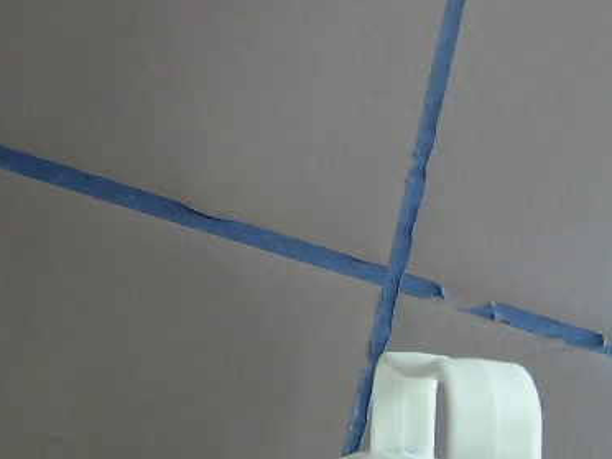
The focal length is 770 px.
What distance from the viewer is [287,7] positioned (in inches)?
15.08

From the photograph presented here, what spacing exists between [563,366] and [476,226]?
0.09m

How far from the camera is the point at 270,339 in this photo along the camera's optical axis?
1.187ft

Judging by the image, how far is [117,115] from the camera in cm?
35.1

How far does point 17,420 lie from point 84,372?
3.6cm

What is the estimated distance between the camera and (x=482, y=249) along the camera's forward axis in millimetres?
403

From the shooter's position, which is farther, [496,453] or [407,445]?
[407,445]

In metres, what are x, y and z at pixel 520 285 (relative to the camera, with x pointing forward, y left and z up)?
(0.408, -0.111, -0.029)

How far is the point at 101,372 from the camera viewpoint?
335mm

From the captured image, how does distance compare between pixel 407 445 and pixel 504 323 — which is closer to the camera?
pixel 407 445

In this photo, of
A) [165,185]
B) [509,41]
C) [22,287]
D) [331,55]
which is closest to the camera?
[22,287]

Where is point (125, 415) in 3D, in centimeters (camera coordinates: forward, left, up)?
(33.6, 8.1, -8.4)

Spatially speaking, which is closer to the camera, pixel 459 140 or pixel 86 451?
pixel 86 451

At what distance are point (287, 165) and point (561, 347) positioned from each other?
0.17 metres

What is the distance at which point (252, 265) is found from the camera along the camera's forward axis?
363mm

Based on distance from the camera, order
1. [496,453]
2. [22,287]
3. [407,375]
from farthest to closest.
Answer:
[22,287]
[407,375]
[496,453]

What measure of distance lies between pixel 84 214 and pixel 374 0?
181 mm

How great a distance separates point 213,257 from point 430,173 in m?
0.12

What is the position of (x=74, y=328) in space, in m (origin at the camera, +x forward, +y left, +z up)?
(0.334, 0.103, -0.044)

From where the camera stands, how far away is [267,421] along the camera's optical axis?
35.7 cm

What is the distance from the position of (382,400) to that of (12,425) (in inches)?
6.67

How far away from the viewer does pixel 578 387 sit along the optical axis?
16.23 inches

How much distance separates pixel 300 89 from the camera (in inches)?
14.99
